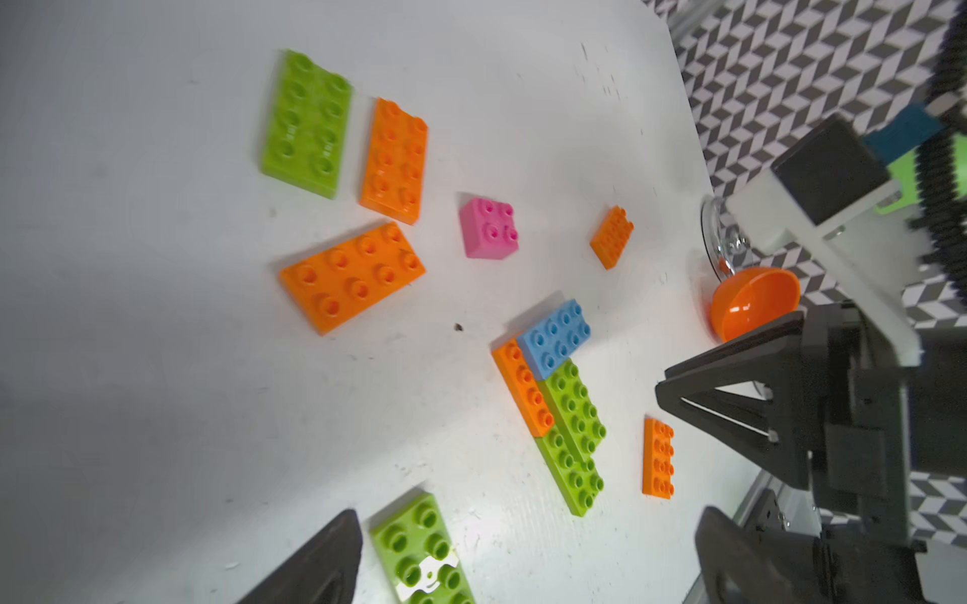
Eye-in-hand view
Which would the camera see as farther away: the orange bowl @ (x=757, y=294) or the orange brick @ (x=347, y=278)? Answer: the orange bowl
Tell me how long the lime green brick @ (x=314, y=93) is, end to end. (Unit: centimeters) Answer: 6.4 cm
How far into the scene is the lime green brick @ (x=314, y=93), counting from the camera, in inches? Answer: 6.8 in
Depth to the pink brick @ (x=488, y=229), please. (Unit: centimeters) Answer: 22.0 cm
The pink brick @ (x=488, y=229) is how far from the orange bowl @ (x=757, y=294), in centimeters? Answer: 40.6 cm
